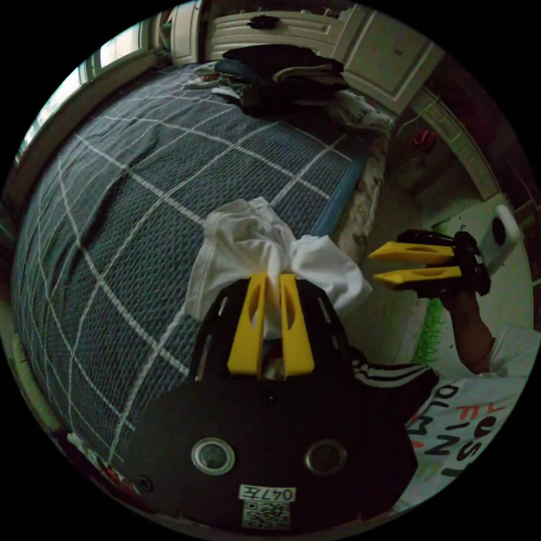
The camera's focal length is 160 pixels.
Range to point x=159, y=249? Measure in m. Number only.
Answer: 0.199
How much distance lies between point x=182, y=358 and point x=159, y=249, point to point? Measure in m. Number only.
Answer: 0.157
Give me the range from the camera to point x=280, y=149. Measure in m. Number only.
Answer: 0.284
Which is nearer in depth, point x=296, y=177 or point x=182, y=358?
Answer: point x=182, y=358
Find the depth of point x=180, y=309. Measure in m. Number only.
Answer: 0.186
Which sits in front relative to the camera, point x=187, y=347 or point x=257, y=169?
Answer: point x=187, y=347
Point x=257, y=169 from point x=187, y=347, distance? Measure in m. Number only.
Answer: 0.312
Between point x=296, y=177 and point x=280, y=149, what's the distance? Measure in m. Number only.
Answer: 0.094
